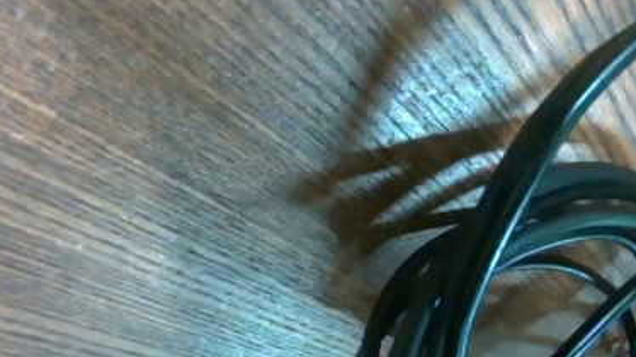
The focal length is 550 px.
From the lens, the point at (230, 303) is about 11 cm away.
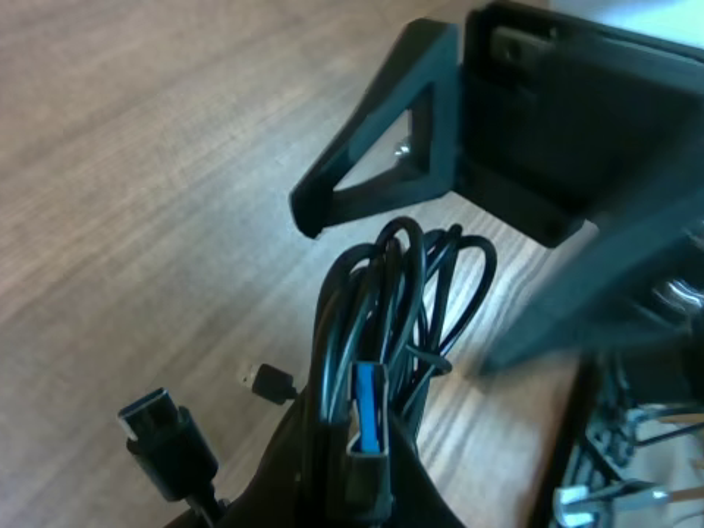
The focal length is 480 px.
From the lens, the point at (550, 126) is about 15 cm away.
